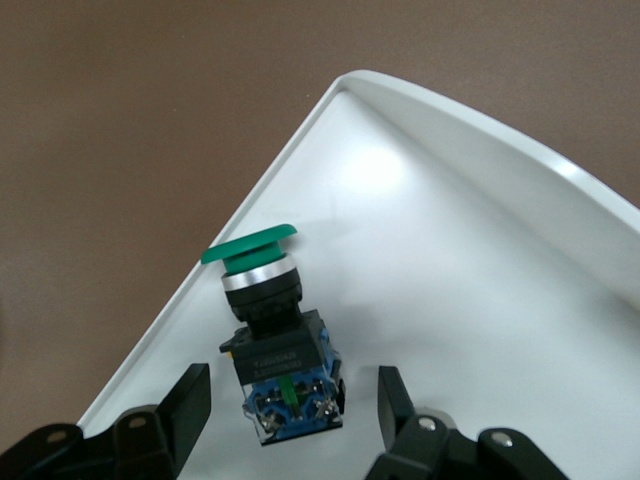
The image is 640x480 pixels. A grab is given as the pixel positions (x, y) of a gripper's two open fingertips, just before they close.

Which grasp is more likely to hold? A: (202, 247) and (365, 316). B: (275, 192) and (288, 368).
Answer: A

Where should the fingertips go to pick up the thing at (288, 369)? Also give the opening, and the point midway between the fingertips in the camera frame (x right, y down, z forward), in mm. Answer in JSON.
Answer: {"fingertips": [[219, 337], [355, 321]], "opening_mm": 61, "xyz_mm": [-16, 39, 170]}

